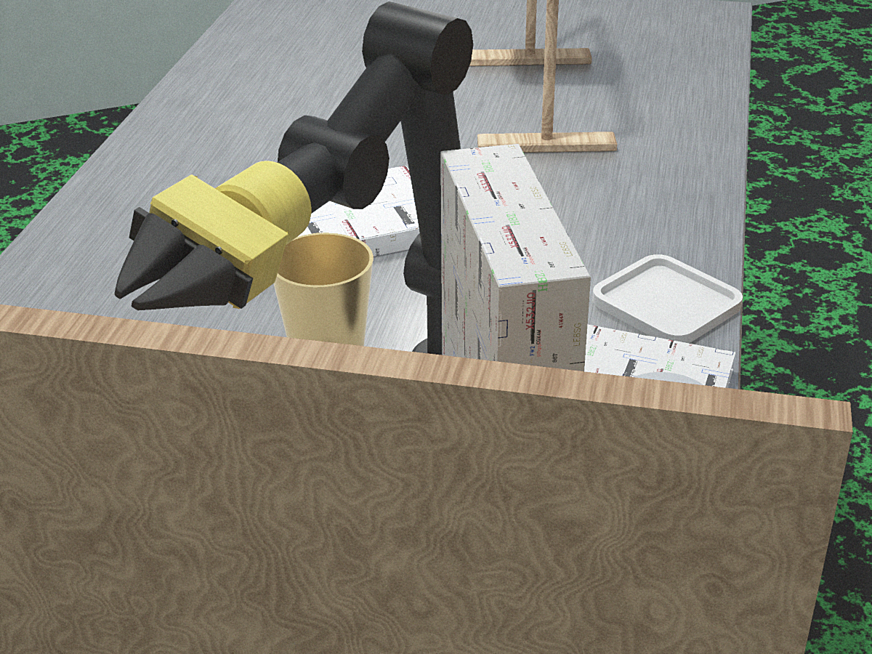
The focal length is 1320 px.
From the camera's point of view, is the cup at (325,303) or the spot at pixel (546,113) farther away?
Answer:
The spot at pixel (546,113).
From the camera's point of view, is the spot at pixel (330,291) or the spot at pixel (397,214) farther away?
Answer:
The spot at pixel (397,214).
From the camera's point of view, is the spot at pixel (612,227) or the spot at pixel (314,278) farther away?
Answer:
The spot at pixel (612,227).
From the camera's point of view, is the tray at (667,299) or the spot at pixel (246,61) farther away?
Answer:
The spot at pixel (246,61).
What's the as-the-crow-flies distance from the cup at (325,303) to the tray at (667,299)?
Answer:
~0.35 m.
At what distance from the camera does the spot at pixel (373,274) appear?
Answer:
~1.31 m.
Tell me the distance between the spot at pixel (546,113) and the spot at pixel (314,278).
Answer:
~0.45 m.
